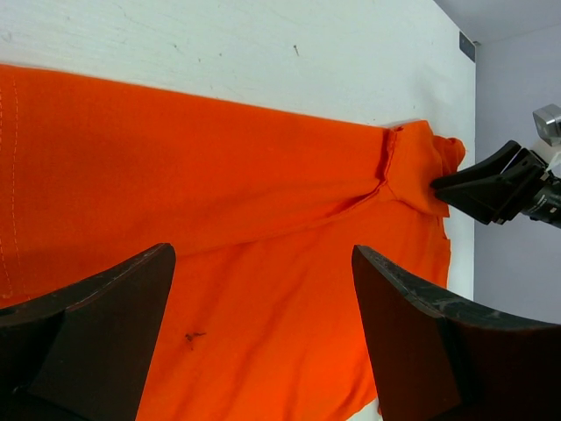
distance from fingertips to the fabric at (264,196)? Measure in inches. Something like 5.2 inches.
